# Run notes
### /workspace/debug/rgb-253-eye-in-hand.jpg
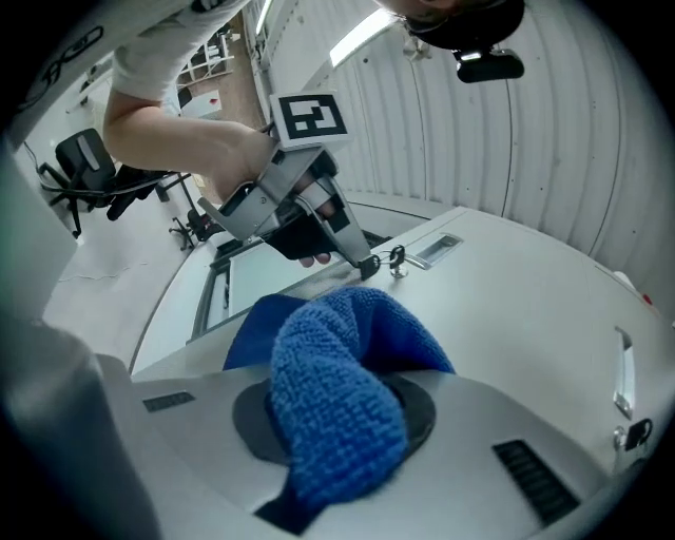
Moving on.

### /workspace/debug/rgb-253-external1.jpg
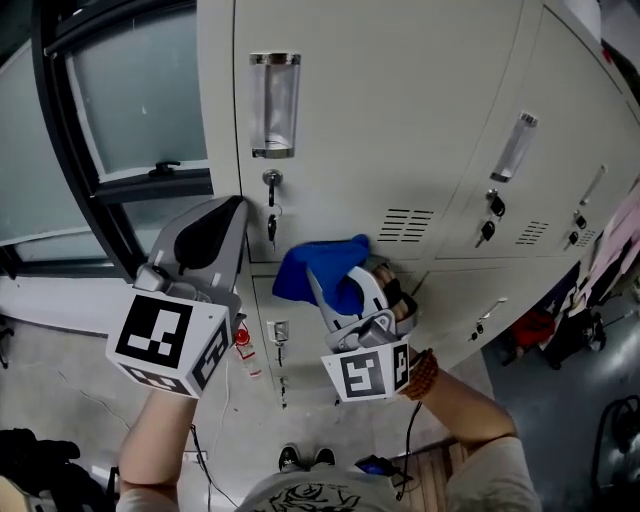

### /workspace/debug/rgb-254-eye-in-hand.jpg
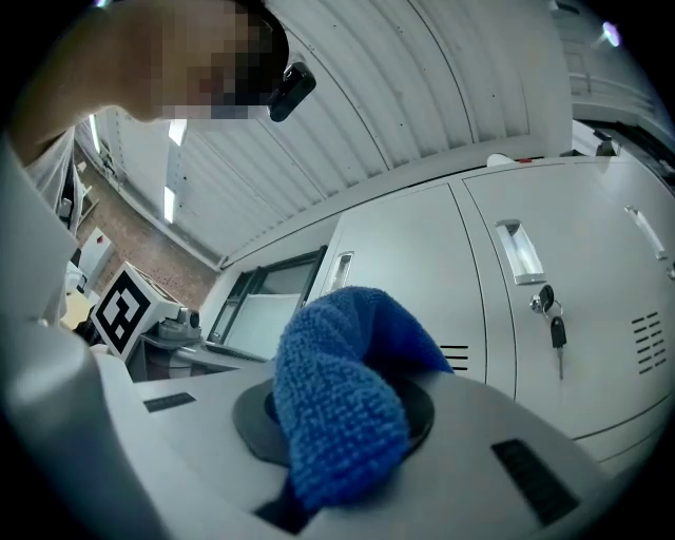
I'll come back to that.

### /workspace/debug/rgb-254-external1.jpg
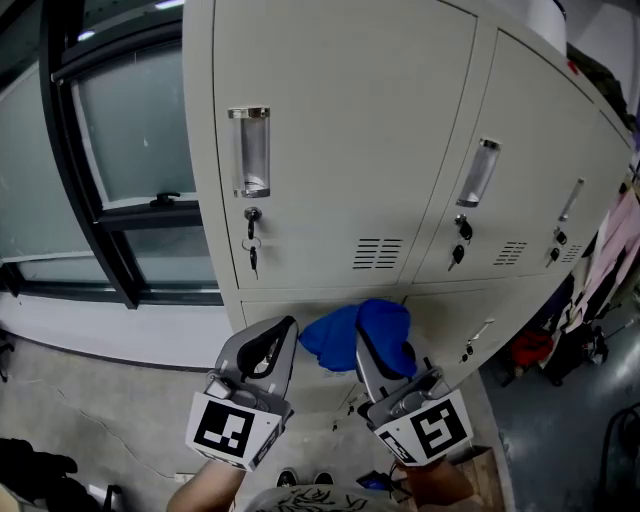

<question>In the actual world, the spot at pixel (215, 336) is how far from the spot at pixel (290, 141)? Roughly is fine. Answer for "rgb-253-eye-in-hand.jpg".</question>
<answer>219 mm or so.</answer>
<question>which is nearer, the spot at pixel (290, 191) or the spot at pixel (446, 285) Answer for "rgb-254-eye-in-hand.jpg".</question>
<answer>The spot at pixel (446, 285) is closer.</answer>
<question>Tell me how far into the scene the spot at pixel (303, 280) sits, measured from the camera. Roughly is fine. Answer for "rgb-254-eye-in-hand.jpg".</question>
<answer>The depth is 2129 mm.</answer>
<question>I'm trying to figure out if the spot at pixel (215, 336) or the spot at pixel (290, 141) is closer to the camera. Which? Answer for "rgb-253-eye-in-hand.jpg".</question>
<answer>It looks like the spot at pixel (290, 141) is nearer.</answer>
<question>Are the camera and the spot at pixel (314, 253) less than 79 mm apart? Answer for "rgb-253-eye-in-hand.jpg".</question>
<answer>nope</answer>
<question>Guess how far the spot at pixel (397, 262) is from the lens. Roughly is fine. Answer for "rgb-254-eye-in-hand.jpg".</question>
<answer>Around 249 mm.</answer>
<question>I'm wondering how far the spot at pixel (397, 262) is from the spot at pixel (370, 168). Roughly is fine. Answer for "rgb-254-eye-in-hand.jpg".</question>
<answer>They're about 1361 mm apart.</answer>
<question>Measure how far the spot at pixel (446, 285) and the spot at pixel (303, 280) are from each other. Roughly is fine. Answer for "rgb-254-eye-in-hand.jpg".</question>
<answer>Best guess: 2050 mm.</answer>
